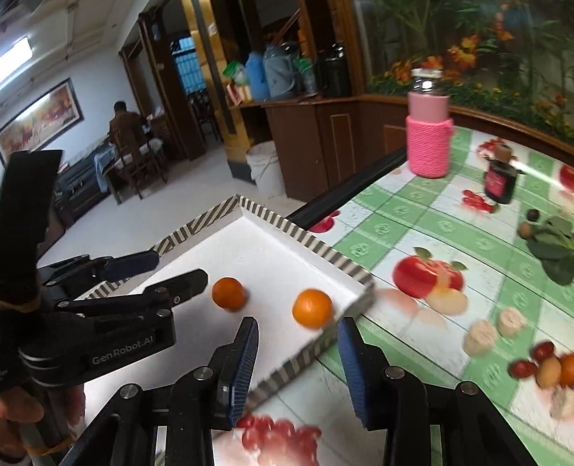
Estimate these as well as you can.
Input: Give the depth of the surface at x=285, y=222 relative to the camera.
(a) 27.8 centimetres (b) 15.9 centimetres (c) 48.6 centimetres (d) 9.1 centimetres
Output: (a)
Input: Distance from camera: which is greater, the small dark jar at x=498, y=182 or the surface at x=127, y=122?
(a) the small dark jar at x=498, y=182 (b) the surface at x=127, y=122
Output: (b)
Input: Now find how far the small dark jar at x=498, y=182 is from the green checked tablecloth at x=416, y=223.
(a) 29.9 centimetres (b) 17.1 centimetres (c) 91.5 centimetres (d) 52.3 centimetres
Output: (b)
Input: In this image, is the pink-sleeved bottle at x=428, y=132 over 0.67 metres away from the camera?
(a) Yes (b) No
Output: (b)
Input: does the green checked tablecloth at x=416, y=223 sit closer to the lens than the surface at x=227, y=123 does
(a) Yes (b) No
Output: (a)
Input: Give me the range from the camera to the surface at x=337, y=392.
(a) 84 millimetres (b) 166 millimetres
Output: (b)
